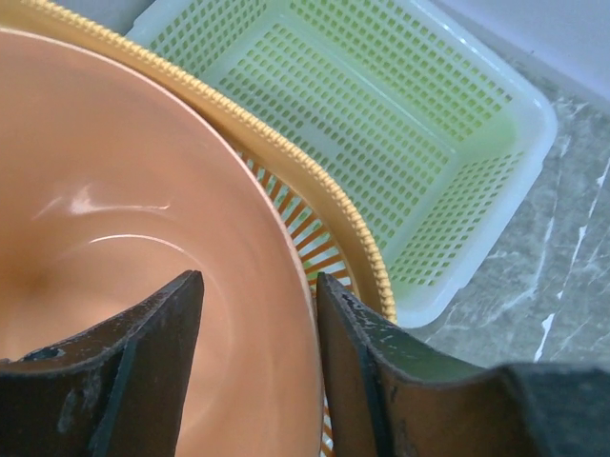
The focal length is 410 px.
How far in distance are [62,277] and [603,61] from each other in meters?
0.624

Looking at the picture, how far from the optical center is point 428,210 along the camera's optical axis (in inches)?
17.79

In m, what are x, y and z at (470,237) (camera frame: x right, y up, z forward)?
(0.142, -0.008, 0.366)

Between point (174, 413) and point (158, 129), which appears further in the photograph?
point (158, 129)

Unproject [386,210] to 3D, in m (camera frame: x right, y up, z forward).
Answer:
(0.087, 0.019, 0.453)

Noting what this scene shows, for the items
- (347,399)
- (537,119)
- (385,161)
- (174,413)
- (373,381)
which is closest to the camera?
(373,381)

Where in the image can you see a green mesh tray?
(386, 105)

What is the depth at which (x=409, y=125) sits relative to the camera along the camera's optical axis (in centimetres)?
47.7

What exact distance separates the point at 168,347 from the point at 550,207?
1.713ft

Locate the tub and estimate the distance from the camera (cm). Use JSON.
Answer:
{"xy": [14, 190], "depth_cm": 17.7}

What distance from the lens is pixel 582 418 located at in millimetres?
33

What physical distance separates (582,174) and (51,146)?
1.875 feet

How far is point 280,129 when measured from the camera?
0.450 m

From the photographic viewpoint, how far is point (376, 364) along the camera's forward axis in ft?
0.235

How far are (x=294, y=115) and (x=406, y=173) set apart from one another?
0.139 meters

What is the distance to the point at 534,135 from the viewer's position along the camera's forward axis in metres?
0.398

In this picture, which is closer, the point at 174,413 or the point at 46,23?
the point at 174,413

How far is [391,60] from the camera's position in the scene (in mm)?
444

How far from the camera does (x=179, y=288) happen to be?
0.118 metres
